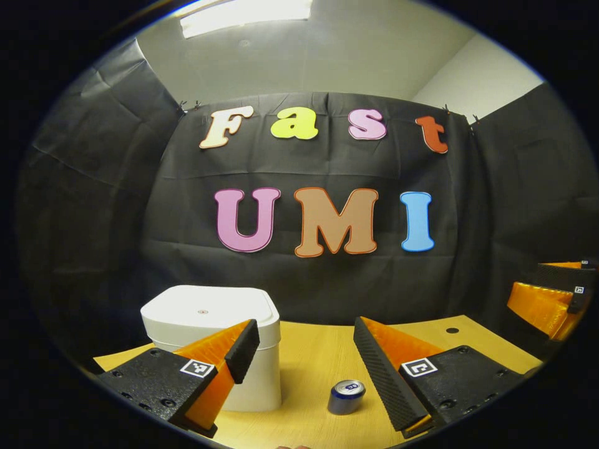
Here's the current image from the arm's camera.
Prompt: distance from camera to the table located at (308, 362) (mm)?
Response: 416 millimeters

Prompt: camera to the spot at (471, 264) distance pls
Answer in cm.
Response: 59.1 centimeters

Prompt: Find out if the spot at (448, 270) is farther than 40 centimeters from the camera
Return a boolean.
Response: true

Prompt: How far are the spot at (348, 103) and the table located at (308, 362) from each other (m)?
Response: 1.245 meters

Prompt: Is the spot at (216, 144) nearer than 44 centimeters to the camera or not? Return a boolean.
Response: false

